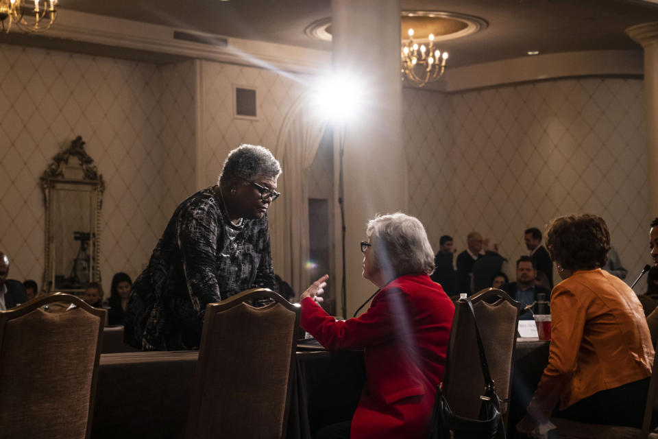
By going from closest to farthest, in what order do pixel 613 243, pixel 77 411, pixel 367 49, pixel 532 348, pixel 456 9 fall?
pixel 77 411 < pixel 532 348 < pixel 367 49 < pixel 456 9 < pixel 613 243

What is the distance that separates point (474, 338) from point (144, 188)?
648 centimetres

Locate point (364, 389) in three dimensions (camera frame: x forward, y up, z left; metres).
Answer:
(2.70, -0.57, -0.12)

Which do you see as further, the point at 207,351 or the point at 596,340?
the point at 596,340

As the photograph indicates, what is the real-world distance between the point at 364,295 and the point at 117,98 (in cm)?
395

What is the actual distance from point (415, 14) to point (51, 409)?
6.75 m

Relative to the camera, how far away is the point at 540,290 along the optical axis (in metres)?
6.94

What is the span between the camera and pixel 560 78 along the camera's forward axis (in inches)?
399

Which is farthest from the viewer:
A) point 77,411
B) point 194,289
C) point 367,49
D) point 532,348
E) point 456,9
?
point 456,9

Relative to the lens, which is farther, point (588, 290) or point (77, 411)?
point (588, 290)

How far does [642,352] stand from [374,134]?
10.8ft

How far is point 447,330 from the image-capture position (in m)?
2.62

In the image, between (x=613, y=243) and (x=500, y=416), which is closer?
(x=500, y=416)

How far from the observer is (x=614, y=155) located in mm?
9953

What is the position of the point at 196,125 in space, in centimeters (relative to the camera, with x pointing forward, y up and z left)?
(842, 100, 140)

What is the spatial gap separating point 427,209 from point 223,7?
4.09 m

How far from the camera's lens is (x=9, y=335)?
2.04 meters

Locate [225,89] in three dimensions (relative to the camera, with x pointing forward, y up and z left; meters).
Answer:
(8.70, 1.42, 1.13)

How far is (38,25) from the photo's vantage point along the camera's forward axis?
750 centimetres

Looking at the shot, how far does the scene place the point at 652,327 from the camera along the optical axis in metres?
3.23

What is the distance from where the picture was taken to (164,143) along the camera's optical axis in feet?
28.5

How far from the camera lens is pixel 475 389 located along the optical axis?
8.84 feet

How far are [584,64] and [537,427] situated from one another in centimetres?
790
